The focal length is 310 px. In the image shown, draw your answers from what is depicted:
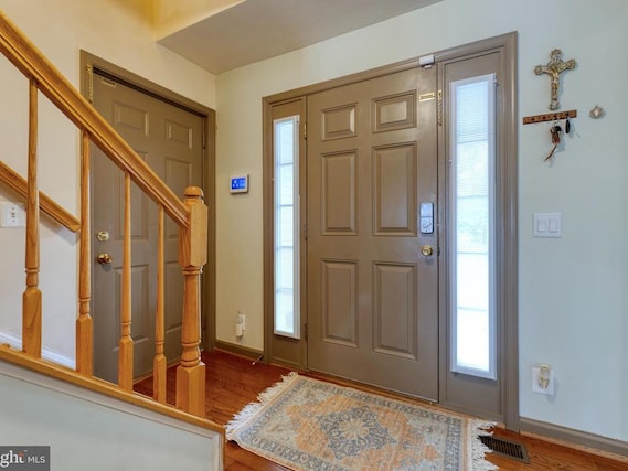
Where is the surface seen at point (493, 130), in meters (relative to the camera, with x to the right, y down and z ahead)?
(0.96, -0.56, 1.64)

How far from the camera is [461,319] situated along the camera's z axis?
1.76 m

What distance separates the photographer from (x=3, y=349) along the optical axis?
2.34 feet

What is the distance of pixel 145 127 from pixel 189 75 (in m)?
0.59

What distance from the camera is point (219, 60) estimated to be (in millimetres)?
2444

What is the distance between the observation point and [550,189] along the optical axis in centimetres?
153

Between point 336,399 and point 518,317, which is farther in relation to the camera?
point 336,399

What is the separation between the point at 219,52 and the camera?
234 centimetres

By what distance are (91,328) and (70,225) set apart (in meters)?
1.00

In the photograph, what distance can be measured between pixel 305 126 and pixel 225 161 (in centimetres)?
78

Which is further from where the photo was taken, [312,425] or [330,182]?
[330,182]

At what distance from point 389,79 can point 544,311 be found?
62.3 inches

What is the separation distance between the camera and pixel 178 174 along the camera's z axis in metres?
2.42

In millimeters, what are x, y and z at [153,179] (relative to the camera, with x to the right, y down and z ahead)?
(-521, -184, 1048)

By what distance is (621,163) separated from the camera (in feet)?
4.54

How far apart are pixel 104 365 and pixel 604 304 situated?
2.76 m

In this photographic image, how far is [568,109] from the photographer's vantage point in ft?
4.85

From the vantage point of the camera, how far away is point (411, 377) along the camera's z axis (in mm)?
1901

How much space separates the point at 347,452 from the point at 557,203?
1.58 m

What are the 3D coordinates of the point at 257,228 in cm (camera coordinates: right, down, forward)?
(-43, -5, 247)

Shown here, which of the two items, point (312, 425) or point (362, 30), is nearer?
point (312, 425)
